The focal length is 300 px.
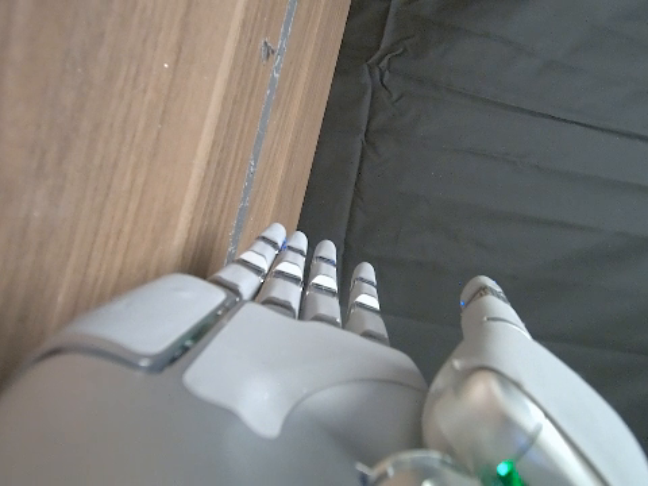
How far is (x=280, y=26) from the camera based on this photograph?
253 millimetres

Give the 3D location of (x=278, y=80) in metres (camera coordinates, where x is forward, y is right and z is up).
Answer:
(0.276, -0.039, 0.133)

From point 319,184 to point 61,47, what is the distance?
1.408 ft

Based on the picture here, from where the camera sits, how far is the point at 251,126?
0.792 ft

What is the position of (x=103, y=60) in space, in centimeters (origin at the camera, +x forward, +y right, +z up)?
(11.0, -7.3, 5.6)

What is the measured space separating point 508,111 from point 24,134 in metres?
0.61

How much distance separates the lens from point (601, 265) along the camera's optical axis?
1.587 ft

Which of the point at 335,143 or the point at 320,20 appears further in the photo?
the point at 335,143

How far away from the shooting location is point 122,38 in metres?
0.12

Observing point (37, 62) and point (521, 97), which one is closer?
point (37, 62)

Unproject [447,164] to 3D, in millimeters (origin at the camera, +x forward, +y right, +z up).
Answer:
(505, 215, 126)

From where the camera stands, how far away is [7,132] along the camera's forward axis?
8.8 cm

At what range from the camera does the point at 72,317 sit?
0.12 metres

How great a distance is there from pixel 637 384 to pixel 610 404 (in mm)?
59

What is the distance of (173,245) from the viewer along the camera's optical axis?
0.566ft

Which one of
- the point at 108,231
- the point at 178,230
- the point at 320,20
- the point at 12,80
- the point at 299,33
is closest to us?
the point at 12,80

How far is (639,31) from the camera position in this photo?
49.8cm

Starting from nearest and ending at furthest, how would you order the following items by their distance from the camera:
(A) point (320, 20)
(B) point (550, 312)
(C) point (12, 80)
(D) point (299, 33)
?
(C) point (12, 80), (D) point (299, 33), (A) point (320, 20), (B) point (550, 312)

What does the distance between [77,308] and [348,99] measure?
490 millimetres

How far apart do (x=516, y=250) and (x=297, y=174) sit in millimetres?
389

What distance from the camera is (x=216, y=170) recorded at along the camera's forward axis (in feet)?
0.66

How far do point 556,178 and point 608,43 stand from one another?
0.24 m

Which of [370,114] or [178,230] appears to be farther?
[370,114]
